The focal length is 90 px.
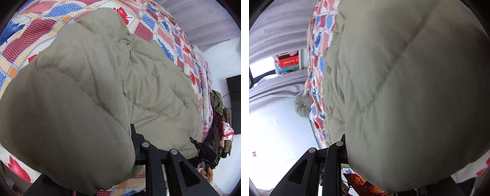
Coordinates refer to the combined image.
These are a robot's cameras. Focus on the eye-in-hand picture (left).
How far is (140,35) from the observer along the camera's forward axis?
0.948ft

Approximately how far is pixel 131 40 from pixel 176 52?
0.440 meters

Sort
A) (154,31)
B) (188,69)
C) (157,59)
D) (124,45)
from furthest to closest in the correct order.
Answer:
(188,69)
(154,31)
(157,59)
(124,45)

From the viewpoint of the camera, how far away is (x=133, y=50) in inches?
7.65

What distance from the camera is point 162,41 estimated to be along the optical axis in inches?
14.82

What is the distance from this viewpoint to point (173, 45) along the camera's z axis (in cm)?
43.7

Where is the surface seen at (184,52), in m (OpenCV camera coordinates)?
(0.485, -0.390, 0.516)

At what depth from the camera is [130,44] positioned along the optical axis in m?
0.188

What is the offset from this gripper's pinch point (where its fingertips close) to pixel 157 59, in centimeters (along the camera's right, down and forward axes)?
(9.6, -15.0, 8.0)

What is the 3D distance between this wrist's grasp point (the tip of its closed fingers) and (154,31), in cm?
50.0

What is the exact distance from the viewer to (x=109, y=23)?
146 millimetres

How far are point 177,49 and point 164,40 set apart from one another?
5.96 inches

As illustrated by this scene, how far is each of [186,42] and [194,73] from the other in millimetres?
355

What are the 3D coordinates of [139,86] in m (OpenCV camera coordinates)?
(0.034, -0.030, 0.164)

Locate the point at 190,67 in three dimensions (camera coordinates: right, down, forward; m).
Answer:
(0.513, -0.258, 0.507)

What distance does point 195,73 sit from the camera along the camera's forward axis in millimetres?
572

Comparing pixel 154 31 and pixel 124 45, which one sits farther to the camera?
pixel 154 31

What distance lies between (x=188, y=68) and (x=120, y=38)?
56.4cm

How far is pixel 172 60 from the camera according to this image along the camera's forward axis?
386 mm

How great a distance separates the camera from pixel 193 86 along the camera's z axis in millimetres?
453

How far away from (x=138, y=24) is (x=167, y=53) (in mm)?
200

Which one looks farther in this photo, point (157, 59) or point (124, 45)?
point (157, 59)

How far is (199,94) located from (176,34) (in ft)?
1.761

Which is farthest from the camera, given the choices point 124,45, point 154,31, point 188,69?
point 188,69
